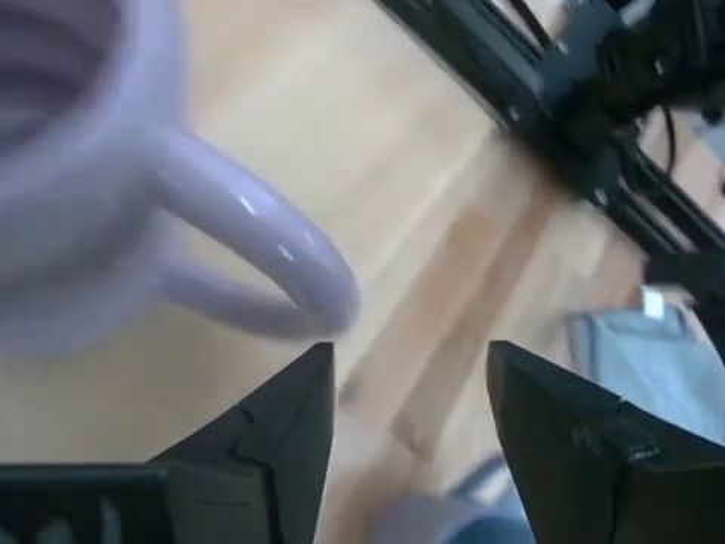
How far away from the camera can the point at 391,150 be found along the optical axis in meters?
0.22

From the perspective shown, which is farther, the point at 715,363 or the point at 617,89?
the point at 715,363

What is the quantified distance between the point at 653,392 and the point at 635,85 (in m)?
0.25

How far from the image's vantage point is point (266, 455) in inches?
2.35

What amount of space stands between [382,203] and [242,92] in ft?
0.24

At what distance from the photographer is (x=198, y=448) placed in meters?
0.06

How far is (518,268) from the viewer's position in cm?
41.5

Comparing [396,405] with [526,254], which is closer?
[396,405]

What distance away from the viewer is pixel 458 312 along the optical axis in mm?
384

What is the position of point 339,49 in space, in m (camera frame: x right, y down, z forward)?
(-0.011, -0.101, 0.223)

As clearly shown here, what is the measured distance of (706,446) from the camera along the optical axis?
0.06 metres

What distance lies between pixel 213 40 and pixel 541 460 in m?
0.20

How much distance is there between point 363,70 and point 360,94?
1.3 centimetres

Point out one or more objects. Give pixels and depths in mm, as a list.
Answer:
- purple mug (2, 151): 160 mm

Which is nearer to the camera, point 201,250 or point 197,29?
point 201,250

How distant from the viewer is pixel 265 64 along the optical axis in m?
0.21

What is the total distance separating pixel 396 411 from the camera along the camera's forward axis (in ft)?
1.14

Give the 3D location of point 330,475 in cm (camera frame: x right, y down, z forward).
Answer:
(-2.1, 13.4, 32.1)
